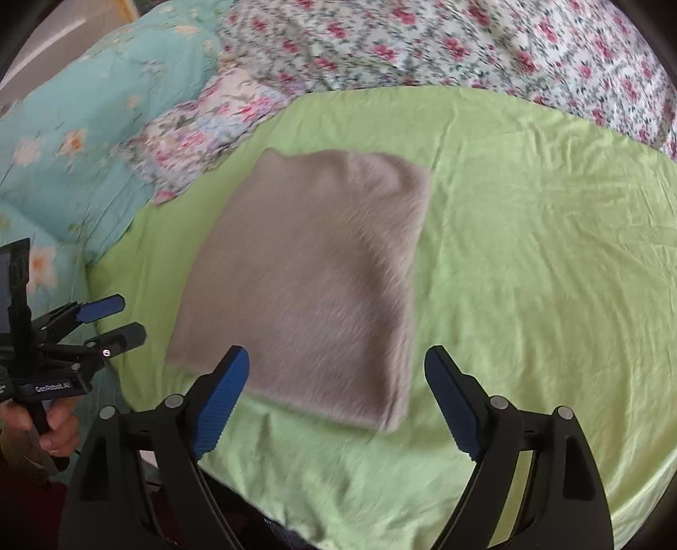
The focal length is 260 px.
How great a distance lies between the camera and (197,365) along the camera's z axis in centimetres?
20.3

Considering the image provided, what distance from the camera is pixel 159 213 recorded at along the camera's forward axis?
0.47 meters

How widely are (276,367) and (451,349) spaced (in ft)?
0.45

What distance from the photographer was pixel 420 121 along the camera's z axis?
14.07 inches

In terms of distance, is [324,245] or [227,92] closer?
[324,245]

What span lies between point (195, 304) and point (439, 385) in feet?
0.72

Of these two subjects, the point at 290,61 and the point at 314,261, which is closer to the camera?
the point at 314,261

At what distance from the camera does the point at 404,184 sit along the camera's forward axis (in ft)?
0.78

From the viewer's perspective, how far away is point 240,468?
0.575ft

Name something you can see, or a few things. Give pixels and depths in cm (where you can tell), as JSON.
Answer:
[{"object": "turquoise quilt", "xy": [84, 106]}, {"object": "flowered cushion", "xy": [211, 127], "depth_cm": 47.5}, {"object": "garment", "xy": [313, 288], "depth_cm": 19.7}]

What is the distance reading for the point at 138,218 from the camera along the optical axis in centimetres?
46.2

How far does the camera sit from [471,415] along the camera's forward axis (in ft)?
0.21

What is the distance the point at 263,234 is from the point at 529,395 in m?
0.27

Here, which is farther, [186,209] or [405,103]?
[186,209]

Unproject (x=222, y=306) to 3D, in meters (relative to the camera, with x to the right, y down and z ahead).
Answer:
(-0.098, 0.024, 0.213)

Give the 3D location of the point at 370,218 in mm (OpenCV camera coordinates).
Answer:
(31, -51, 215)

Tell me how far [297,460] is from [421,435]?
0.10 m

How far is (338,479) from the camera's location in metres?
0.15
